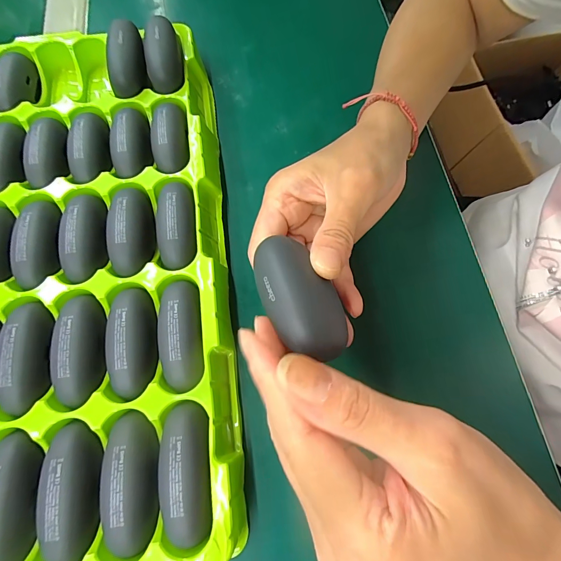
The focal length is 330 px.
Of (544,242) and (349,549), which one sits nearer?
(349,549)

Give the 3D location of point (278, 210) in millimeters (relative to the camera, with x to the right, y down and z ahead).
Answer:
(-1, -40, 189)

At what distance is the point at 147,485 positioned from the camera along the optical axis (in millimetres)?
169

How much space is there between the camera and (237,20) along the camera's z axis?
0.332 metres

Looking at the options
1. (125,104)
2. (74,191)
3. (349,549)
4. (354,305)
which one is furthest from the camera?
(125,104)

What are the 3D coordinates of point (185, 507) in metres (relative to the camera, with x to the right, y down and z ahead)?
(-0.046, 0.110, 0.158)

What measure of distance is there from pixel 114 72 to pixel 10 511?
0.956ft

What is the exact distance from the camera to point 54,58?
0.285m

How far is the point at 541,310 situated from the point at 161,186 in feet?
1.020

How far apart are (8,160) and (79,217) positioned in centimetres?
8.0

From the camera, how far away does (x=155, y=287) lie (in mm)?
206

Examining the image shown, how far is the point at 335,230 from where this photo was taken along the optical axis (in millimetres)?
172

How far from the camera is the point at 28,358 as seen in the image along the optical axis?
189 millimetres

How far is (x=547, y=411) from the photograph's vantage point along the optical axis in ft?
0.975

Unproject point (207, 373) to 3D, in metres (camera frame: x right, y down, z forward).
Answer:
(-0.042, 0.053, 0.188)

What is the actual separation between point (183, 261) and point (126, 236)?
0.039 meters

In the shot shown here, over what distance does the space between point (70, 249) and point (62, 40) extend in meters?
0.207

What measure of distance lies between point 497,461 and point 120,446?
17.2 cm

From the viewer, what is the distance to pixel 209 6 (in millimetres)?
332

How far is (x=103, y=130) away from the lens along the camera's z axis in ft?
0.837

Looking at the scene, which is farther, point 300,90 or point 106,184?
point 300,90

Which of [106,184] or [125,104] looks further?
[125,104]

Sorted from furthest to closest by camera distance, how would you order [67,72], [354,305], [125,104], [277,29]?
[277,29] → [67,72] → [125,104] → [354,305]
